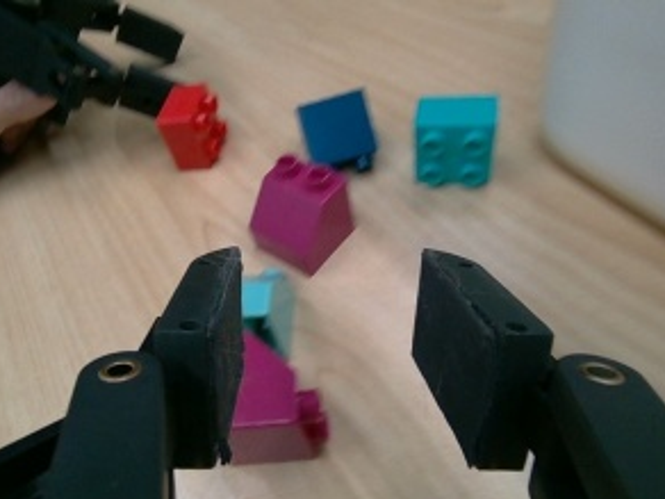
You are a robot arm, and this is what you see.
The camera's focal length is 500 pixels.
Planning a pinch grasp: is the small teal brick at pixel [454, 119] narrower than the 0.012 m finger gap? no
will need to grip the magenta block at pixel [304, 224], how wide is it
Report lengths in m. The width of the magenta block at pixel [304, 224] is 0.040 m.
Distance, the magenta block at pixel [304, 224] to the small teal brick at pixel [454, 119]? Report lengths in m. The distance separating the magenta block at pixel [304, 224] and the small teal brick at pixel [454, 119] is roughly 0.072 m.
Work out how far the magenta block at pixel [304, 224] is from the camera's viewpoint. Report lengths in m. From where the picture was taken, the magenta block at pixel [304, 224] is about 0.192 m away.
